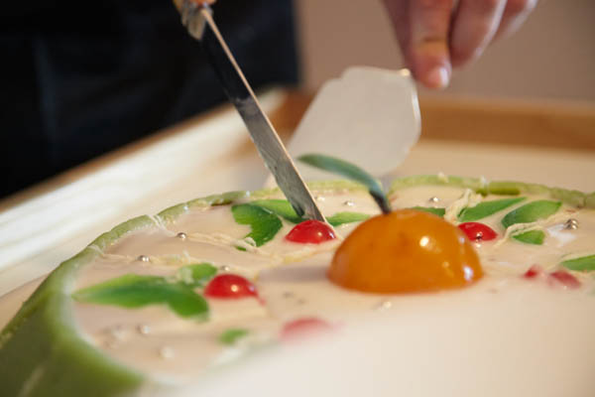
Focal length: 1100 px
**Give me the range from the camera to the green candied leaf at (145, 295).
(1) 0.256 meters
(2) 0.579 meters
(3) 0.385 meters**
(3)

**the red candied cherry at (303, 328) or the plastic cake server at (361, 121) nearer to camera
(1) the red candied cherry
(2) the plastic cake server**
(1)

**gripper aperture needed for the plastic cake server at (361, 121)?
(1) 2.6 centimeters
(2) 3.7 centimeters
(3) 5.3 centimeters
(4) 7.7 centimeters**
(4)

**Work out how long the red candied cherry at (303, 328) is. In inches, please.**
0.7 inches

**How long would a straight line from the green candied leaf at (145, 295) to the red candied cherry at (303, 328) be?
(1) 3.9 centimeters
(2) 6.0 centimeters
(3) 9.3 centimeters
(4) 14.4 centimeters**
(2)

